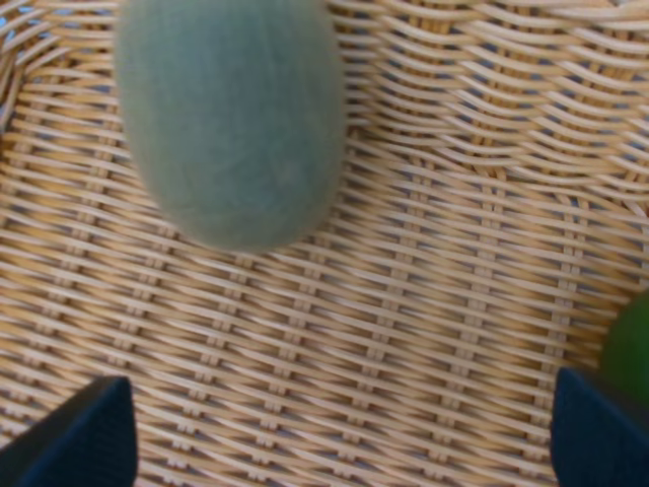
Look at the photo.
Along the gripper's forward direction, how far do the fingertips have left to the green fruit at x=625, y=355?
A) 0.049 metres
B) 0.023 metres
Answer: A
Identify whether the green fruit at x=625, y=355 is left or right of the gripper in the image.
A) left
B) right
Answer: B
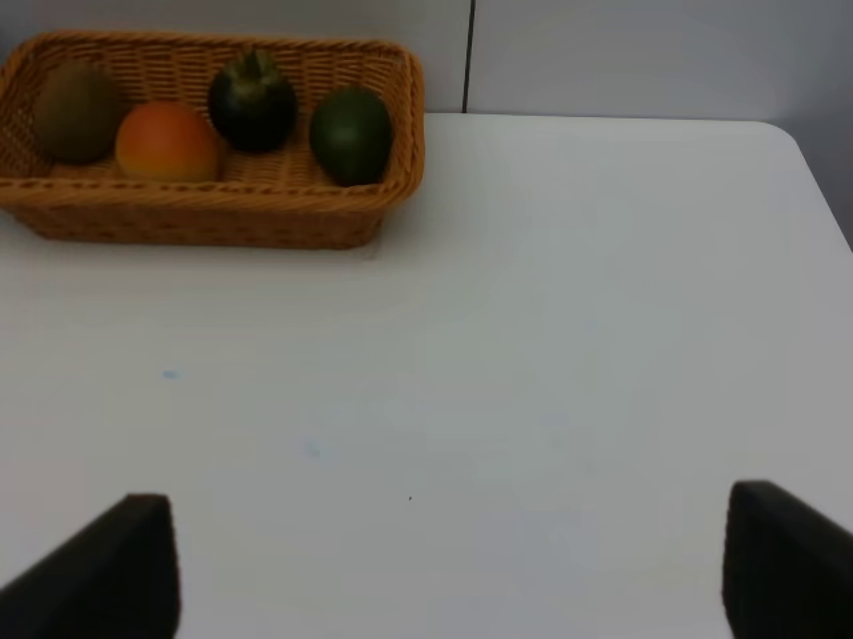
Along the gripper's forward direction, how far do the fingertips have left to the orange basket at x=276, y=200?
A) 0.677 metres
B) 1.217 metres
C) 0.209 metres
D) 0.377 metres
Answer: D
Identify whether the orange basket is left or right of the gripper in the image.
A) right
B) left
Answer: B
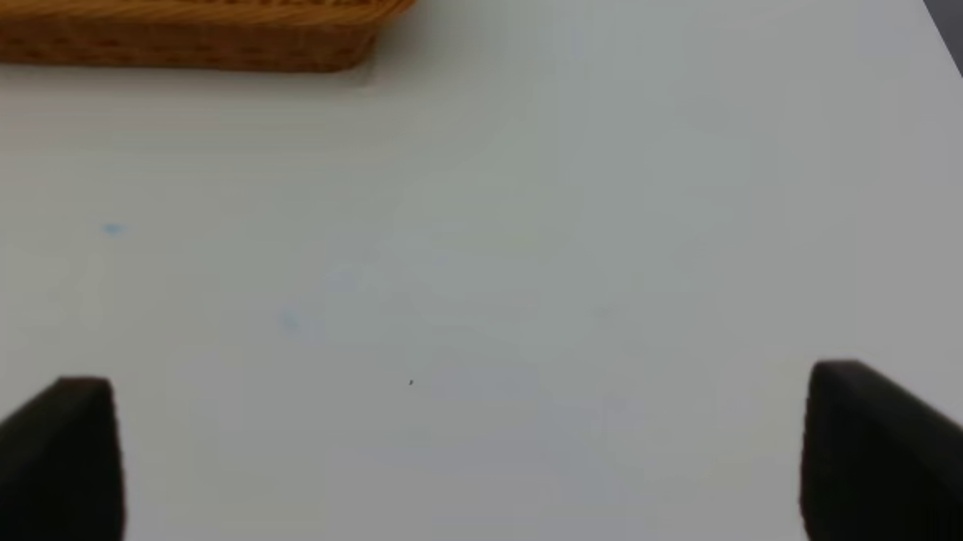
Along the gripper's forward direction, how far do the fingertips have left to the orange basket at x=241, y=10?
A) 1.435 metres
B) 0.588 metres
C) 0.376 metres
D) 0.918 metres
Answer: C
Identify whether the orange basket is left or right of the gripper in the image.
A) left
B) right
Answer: A
